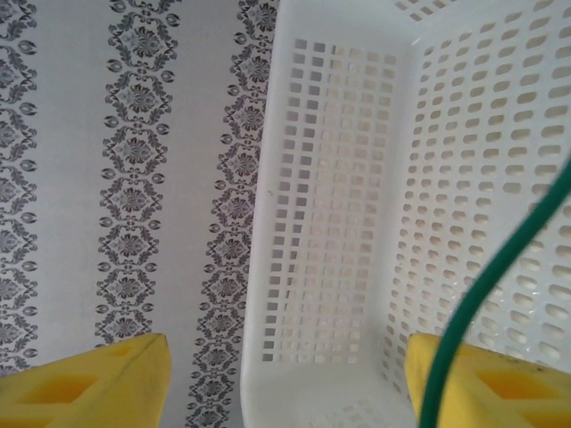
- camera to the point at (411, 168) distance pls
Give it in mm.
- About 262mm.
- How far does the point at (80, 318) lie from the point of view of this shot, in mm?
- 447mm from the camera.
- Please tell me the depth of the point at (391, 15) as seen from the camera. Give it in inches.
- It's about 10.1in away.
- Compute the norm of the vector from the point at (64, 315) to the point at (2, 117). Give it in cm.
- That's roughly 24.1cm.
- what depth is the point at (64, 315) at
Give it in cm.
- 43.8cm from the camera.
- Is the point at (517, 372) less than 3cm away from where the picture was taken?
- No
